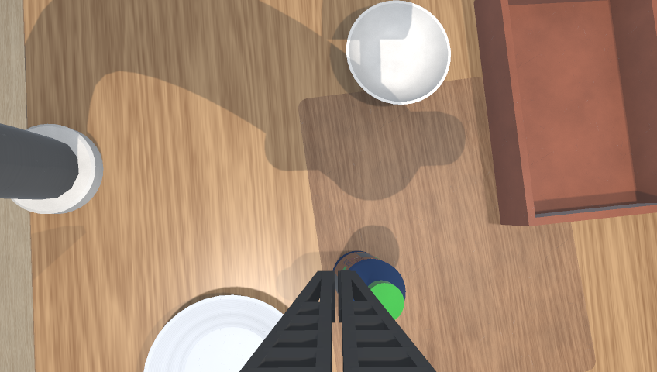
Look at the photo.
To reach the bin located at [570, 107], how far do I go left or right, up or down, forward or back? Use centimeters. 27.3 to the right; 0.5 up; 35.7 forward
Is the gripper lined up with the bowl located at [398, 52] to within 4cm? No.
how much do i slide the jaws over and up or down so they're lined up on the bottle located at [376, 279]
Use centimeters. 3.4 to the right; 10.3 down
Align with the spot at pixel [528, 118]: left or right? right
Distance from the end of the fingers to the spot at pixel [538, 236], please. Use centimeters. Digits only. 39.8
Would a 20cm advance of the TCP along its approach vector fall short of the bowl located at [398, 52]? Yes.
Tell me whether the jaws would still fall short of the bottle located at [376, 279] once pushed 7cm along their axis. Yes.
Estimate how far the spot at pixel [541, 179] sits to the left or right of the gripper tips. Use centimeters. 23.6 to the right
